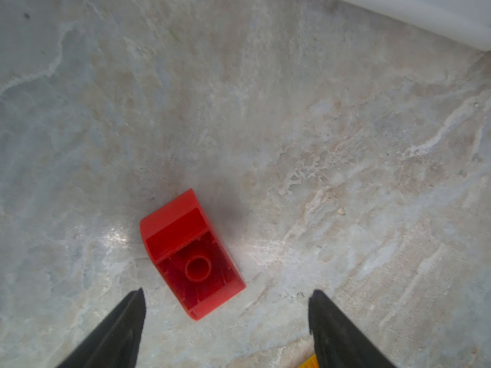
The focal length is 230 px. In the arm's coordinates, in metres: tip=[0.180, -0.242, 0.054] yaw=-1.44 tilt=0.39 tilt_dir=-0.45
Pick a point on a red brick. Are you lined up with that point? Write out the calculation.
Red brick: at (193, 256)
Spot straight below the gripper: (218, 268)
Offset right in the picture ≈ -0.013 m
Offset up in the picture ≈ 0.009 m
Picture right, in the arm's axes = (cos(yaw), sin(yaw)) = (cos(-1.44), sin(-1.44)) = (0.130, -0.991)
Picture up, in the arm's axes = (-sin(yaw), cos(yaw)) = (0.991, 0.130)
Move = offset right × picture right + offset up × picture up = -0.013 × (0.130, -0.991) + 0.009 × (0.991, 0.130) = (0.007, 0.014) m
Target = tip + move = (0.180, -0.242) + (0.007, 0.014) = (0.187, -0.228) m
Length of the move = √(0.007² + 0.014²) = 0.016 m
Lined up (within 0.02 m)? 0.016 < 0.02, so yes
